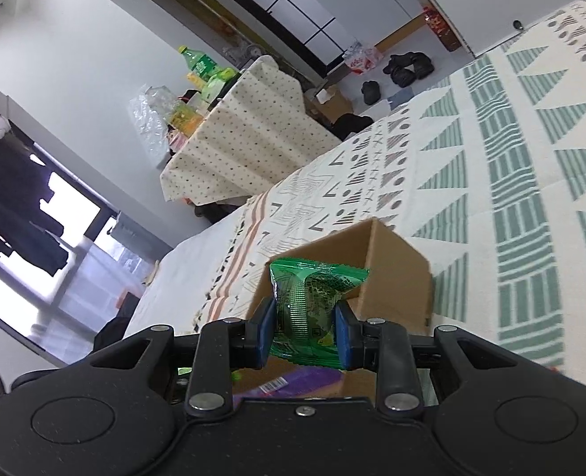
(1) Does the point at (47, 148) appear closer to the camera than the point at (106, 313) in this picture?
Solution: yes
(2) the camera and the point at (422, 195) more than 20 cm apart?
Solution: yes
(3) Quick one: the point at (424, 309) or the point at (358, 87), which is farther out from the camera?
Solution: The point at (358, 87) is further away.
